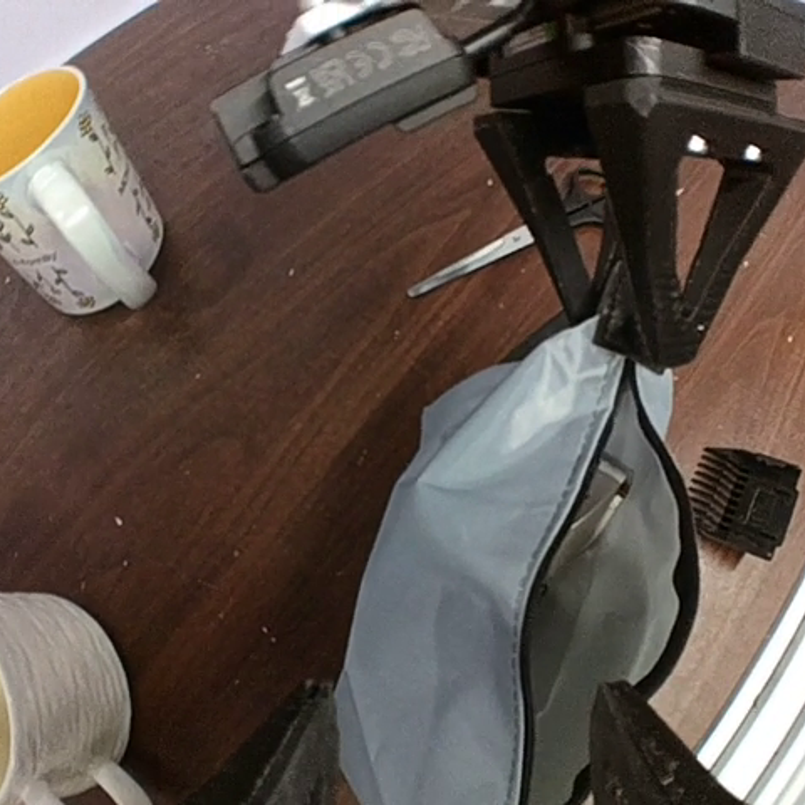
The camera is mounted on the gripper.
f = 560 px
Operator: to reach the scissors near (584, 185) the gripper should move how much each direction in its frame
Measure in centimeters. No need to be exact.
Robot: right: 7 cm, up: 9 cm, forward: 29 cm
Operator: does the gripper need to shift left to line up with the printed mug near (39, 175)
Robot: yep
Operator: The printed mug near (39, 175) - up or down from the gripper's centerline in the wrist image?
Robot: up
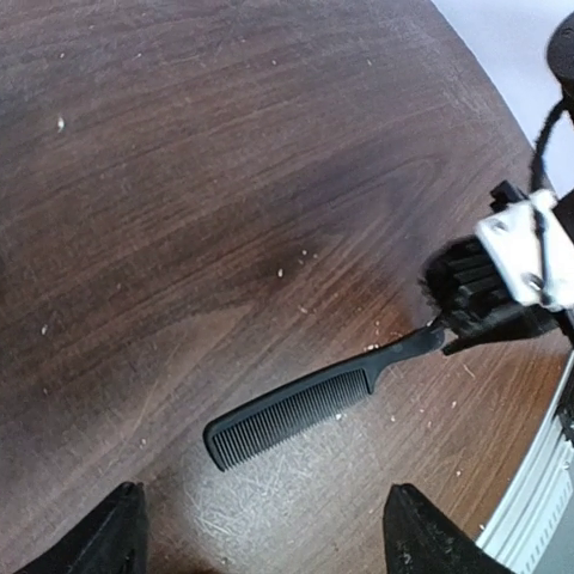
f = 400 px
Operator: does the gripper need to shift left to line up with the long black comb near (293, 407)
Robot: nope
